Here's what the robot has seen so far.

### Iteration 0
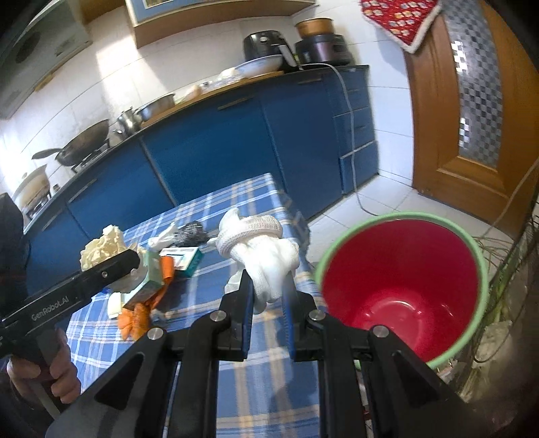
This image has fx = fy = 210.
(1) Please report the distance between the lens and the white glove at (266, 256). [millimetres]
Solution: about 110 mm
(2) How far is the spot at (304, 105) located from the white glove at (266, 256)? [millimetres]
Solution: about 917 mm
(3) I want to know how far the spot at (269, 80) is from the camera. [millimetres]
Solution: about 695 mm

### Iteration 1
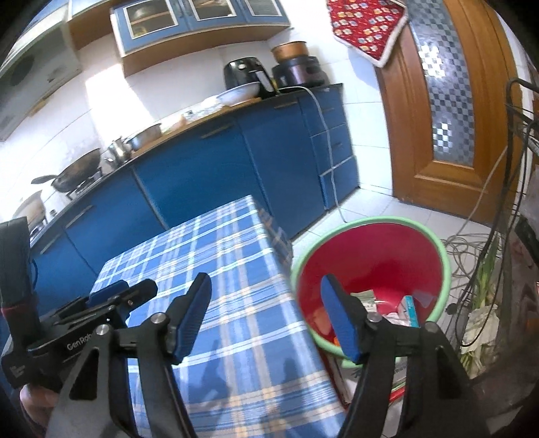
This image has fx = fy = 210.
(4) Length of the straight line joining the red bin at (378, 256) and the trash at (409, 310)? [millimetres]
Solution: about 149 mm
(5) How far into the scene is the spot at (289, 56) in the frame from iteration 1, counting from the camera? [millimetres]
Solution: about 908 mm
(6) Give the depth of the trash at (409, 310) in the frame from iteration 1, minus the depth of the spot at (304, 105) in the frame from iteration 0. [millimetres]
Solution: -486 mm
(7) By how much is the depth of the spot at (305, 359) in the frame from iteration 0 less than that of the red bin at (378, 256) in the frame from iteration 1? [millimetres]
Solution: 310 mm
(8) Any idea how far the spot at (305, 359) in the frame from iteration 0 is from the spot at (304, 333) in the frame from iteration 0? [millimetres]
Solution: about 11 mm
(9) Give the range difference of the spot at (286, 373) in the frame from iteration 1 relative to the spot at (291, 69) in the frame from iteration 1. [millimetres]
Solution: about -774 mm
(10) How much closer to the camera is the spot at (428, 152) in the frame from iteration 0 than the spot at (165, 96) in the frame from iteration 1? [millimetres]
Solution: 143 mm
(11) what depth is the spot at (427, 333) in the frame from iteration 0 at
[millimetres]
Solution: about 289 mm
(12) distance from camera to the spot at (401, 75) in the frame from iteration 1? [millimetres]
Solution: about 667 mm
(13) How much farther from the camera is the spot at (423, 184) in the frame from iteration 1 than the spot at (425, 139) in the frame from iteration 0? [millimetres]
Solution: 141 mm
